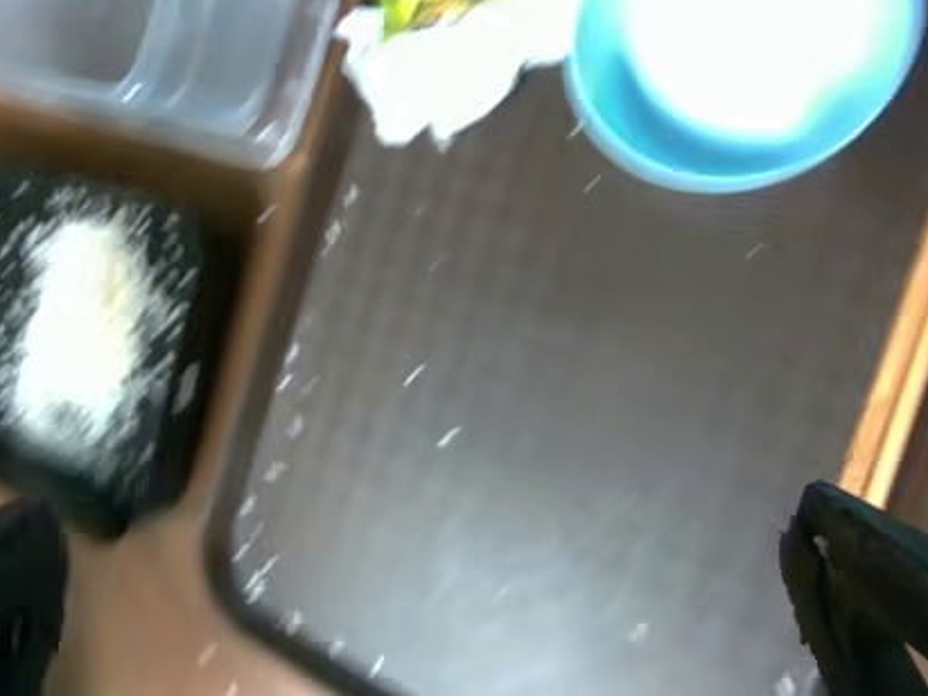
(1) Is the light blue bowl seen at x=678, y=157 to the gripper's left or to its right?
Solution: right
(2) What's the distance to the light blue bowl from the camera position in centimetres? Just the number.
Solution: 28.5
